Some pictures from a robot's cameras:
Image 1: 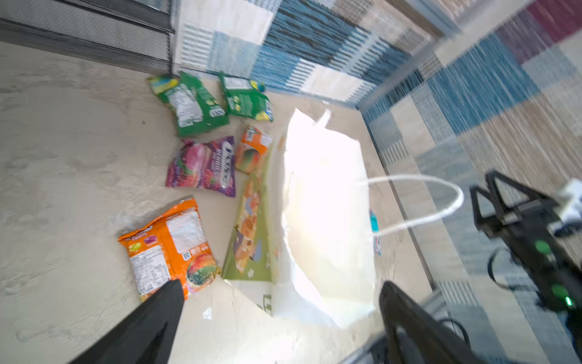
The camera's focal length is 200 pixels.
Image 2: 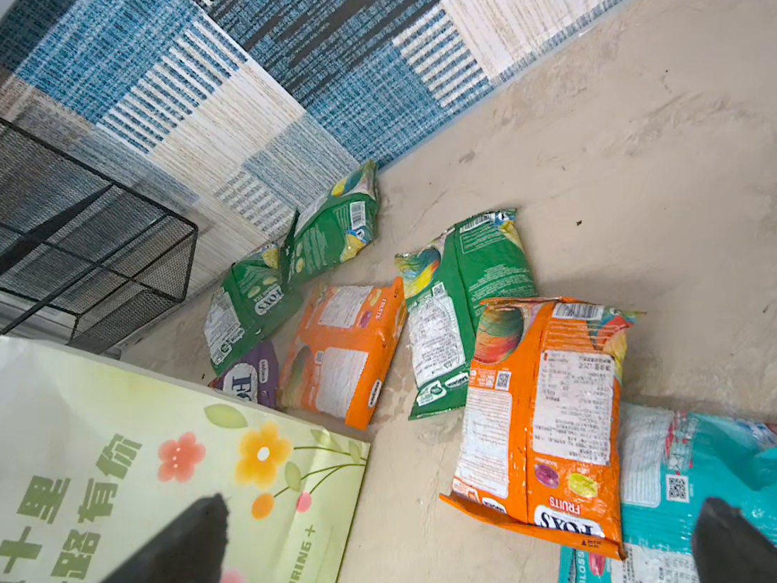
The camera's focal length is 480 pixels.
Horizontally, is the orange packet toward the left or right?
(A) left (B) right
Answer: (B)
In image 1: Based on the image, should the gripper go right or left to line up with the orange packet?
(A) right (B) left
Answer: (B)
